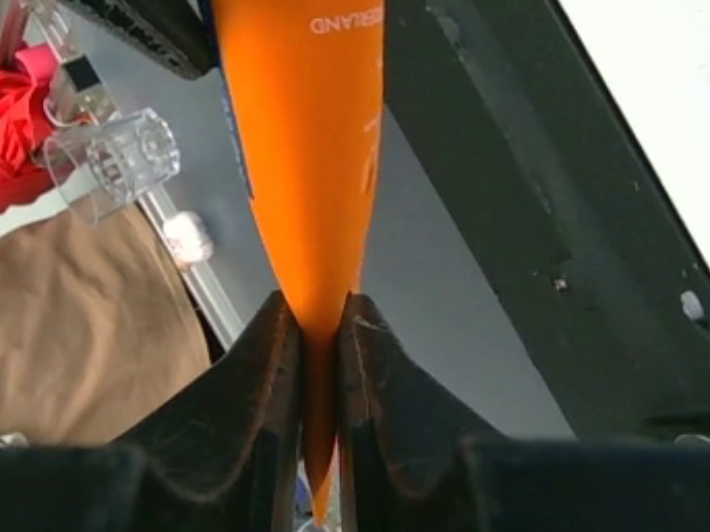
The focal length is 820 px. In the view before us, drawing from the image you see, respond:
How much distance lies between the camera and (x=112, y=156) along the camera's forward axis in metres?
0.696

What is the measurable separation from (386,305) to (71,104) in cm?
42.0

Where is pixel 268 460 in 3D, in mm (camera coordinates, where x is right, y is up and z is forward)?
(-8, -18, 77)

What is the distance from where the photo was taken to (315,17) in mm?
105

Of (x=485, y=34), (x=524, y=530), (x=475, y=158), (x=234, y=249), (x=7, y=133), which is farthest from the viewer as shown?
(x=7, y=133)

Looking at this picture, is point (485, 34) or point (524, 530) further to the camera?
point (485, 34)

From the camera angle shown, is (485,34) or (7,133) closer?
(485,34)

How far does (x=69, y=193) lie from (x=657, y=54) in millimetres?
523

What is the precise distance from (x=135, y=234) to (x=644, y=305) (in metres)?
0.695

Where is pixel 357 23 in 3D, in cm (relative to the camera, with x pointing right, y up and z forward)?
(0.0, 3.3, 10.8)

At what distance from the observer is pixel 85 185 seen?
27.19 inches

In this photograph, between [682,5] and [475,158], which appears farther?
[475,158]

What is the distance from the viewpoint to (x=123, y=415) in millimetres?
954

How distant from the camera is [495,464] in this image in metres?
0.034

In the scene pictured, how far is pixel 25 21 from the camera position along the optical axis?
0.839m

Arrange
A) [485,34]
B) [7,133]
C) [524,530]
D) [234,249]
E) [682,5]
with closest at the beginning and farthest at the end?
[524,530]
[682,5]
[485,34]
[234,249]
[7,133]

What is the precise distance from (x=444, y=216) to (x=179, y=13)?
0.371 meters

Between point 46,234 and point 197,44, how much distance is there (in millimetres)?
907

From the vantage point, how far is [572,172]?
0.381m

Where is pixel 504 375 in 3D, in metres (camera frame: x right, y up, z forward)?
(0.091, -0.066, 0.507)

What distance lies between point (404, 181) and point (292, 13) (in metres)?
0.381

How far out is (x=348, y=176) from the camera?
117mm

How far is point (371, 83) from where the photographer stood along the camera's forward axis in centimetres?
11.4
